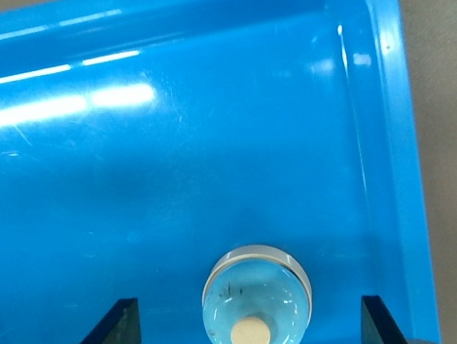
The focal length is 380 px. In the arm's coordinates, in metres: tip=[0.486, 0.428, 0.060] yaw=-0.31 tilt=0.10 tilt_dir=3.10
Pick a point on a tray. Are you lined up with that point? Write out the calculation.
Tray: pixel (158, 125)
Going straight down, the gripper lands at: (261, 265)
Error right in the picture ≈ -0.061 m
Error up in the picture ≈ 0.076 m
Picture right, in the arm's axes = (cos(yaw), sin(yaw)) = (cos(-0.31), sin(-0.31)) = (0.952, -0.305)
Picture up, in the arm's axes = (-sin(yaw), cos(yaw)) = (0.305, 0.952)
Move = error right × picture right + error up × picture up = -0.061 × (0.952, -0.305) + 0.076 × (0.305, 0.952) = (-0.035, 0.091) m
Target = tip + move = (0.486, 0.428) + (-0.035, 0.091) = (0.451, 0.519) m
Length of the move = √((-0.035)² + 0.091²) = 0.097 m
Lined up (within 0.02 m)? 0.097 ≥ 0.02, so no
